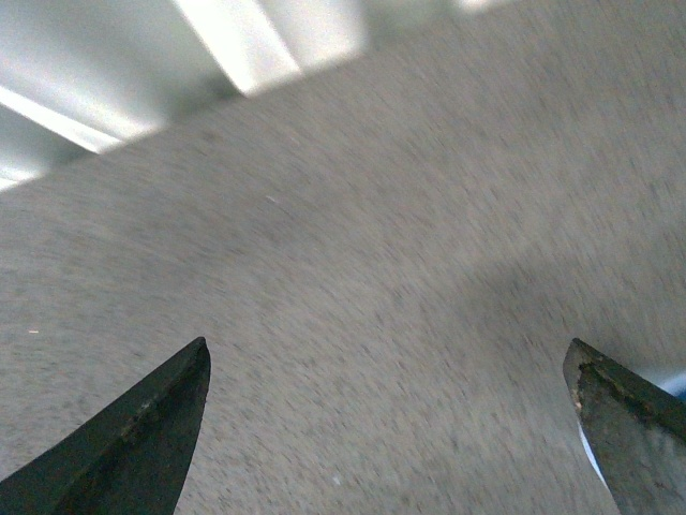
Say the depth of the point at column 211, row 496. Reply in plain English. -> The estimated depth of the point at column 211, row 496 from the camera is 29.6 cm.
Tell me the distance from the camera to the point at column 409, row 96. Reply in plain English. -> The z-distance from the camera to the point at column 409, row 96 is 34.1 cm.
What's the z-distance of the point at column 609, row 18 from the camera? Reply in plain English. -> The point at column 609, row 18 has a depth from the camera of 31.6 cm.
